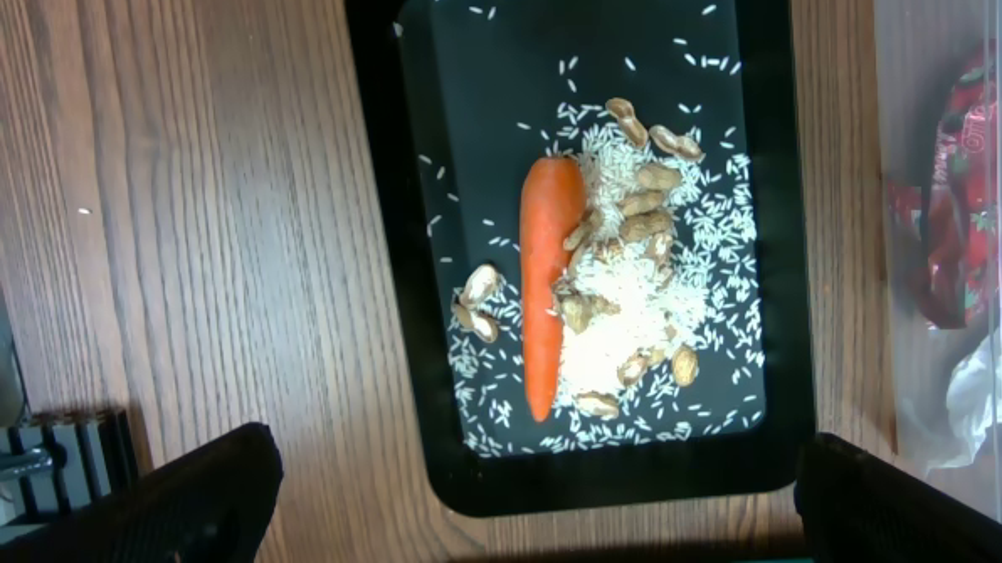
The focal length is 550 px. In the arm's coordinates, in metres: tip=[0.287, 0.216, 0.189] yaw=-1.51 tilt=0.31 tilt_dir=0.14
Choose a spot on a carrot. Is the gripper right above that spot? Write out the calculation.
Carrot: at (547, 278)
Going straight down, the gripper lands at: (548, 283)
Offset right in the picture ≈ -0.001 m
Offset up in the picture ≈ 0.002 m
Picture right, in the arm's axes = (cos(yaw), sin(yaw)) = (cos(-1.51), sin(-1.51)) = (0.061, -0.998)
Picture up, in the arm's axes = (-sin(yaw), cos(yaw)) = (0.998, 0.061)
Move = offset right × picture right + offset up × picture up = -0.001 × (0.061, -0.998) + 0.002 × (0.998, 0.061) = (0.002, 0.001) m
Target = tip + move = (0.287, 0.216) + (0.002, 0.001) = (0.289, 0.217) m
Distance to move = √(0.002² + 0.001²) = 0.002 m
Lined up (within 0.02 m)? 0.002 < 0.02, so yes
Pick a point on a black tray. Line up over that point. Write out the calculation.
Black tray: at (402, 219)
Going straight down, the gripper lands at: (548, 283)
Offset right in the picture ≈ -0.076 m
Offset up in the picture ≈ 0.028 m
Picture right, in the arm's axes = (cos(yaw), sin(yaw)) = (cos(-1.51), sin(-1.51)) = (0.061, -0.998)
Picture up, in the arm's axes = (-sin(yaw), cos(yaw)) = (0.998, 0.061)
Move = offset right × picture right + offset up × picture up = -0.076 × (0.061, -0.998) + 0.028 × (0.998, 0.061) = (0.023, 0.078) m
Target = tip + move = (0.287, 0.216) + (0.023, 0.078) = (0.310, 0.294) m
Distance to move = √(0.023² + 0.078²) = 0.081 m
Lined up before the move (within 0.02 m)? 0.081 ≥ 0.02, so no
